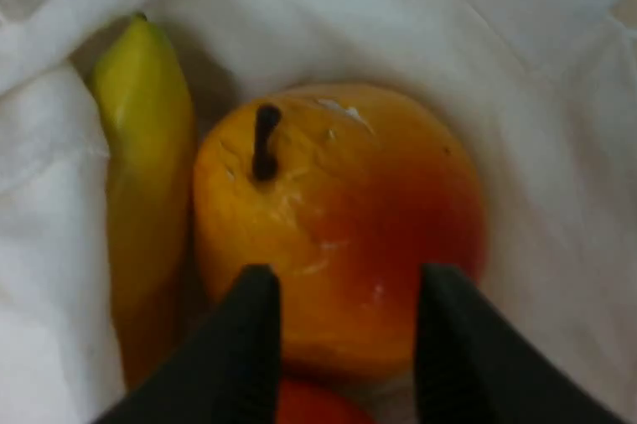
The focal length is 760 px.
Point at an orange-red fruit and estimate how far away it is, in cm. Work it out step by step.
Location: (340, 223)
Edge pixels: (336, 84), (345, 380)
Apparent size = sqrt((345 - 336)**2 + (380 - 84)**2) = 296 px
True size ~ 6.7 cm
Depth = focal length * true size / apparent size = 760 * 6.7 / 296 = 17.2 cm
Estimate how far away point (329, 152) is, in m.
0.164
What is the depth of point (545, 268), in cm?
22.2
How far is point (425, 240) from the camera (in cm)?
16.7
